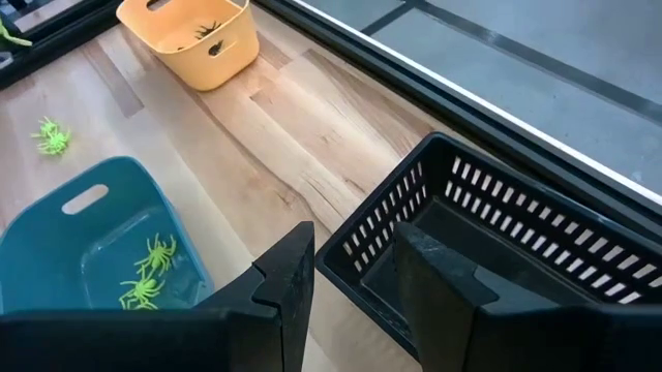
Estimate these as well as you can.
Should the gripper translate right or left in the image frame to increase separation from the orange bin at (187, 34)?
=> right
To widen the gripper's gap from the lime green spider at (159, 258), is a move to the left or to the right needed?
=> right
If the orange bin at (187, 34) is the reference, is the lime green spider at (159, 258) farther from the camera or closer?
=> closer
relative to the orange bin at (187, 34), is the lime green spider at (159, 258) down or up in the photo
=> down
